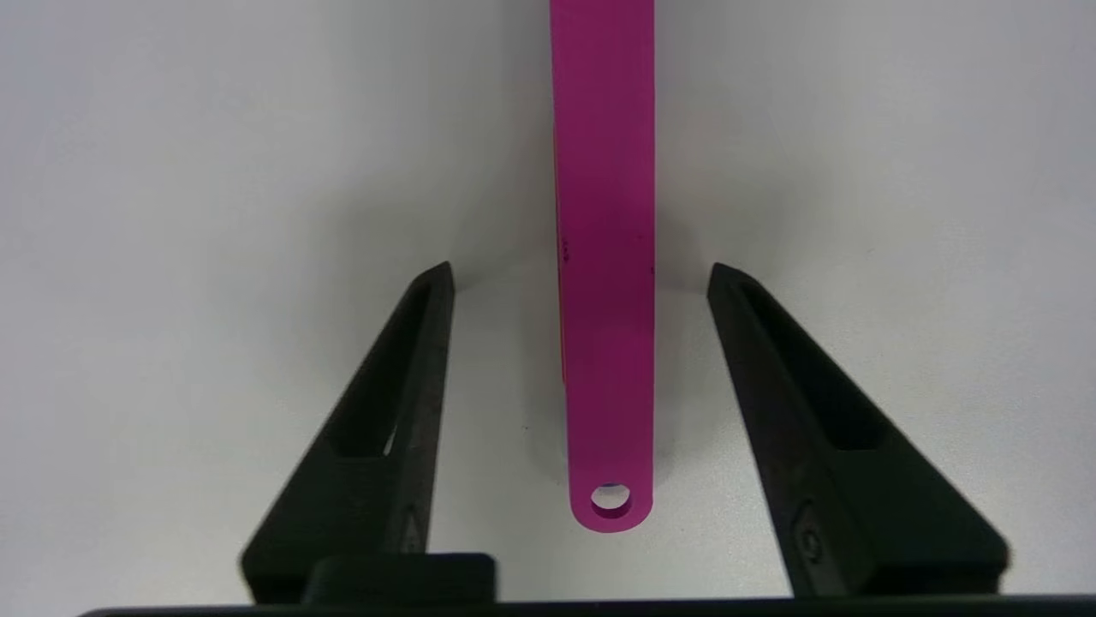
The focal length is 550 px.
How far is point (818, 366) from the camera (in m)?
0.094
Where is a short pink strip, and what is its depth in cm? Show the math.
Position in the image: (604, 258)
Edge pixels: (558, 266), (655, 265)
Size in the image = √((655 − 558)² + (266 − 265)²) = 97 px
Physical size ≈ 2.0 cm
Distance from the camera = focal length × physical size ÷ size in the image = 550 × 2.0 ÷ 97 = 11.3 cm
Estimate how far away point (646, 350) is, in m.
0.118
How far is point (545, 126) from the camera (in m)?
0.123
